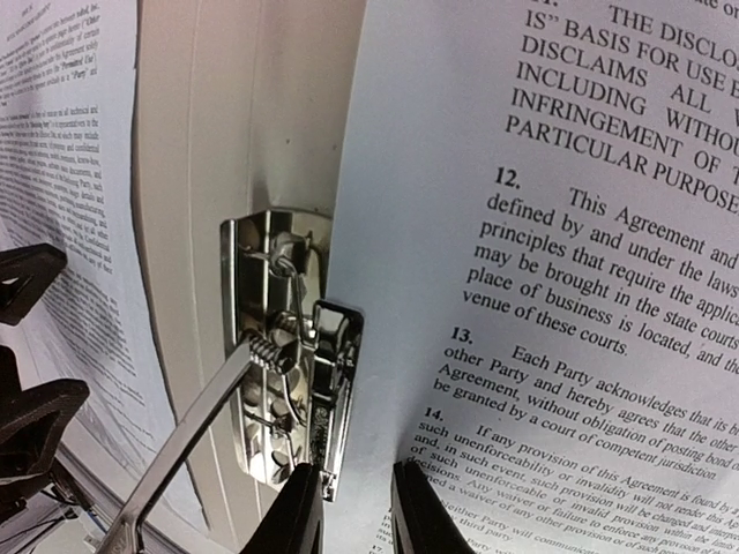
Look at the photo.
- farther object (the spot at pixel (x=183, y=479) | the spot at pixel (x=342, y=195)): The spot at pixel (x=183, y=479)
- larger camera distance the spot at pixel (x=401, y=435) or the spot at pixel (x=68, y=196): The spot at pixel (x=68, y=196)
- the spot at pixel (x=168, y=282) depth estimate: 109 millimeters
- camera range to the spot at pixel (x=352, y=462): 99 millimeters
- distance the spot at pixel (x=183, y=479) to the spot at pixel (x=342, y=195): 171 millimeters
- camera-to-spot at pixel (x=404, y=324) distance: 77 millimeters
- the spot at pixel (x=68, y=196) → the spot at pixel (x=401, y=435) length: 150 millimeters
